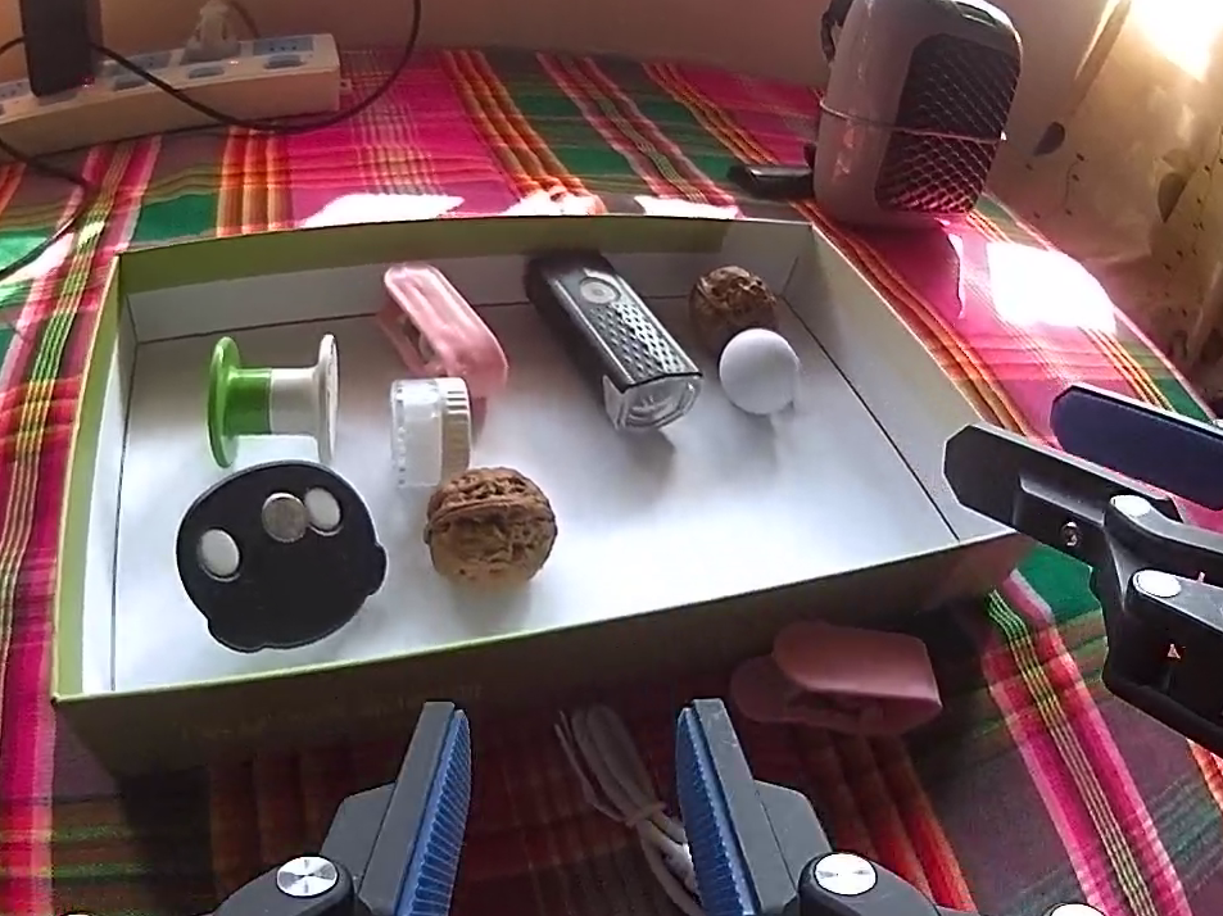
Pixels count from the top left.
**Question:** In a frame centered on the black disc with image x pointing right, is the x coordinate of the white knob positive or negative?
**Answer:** Positive.

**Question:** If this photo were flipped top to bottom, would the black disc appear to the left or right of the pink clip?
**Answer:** Left.

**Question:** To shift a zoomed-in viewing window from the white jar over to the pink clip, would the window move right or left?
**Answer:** Right.

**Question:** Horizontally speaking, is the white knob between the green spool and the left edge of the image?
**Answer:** No.

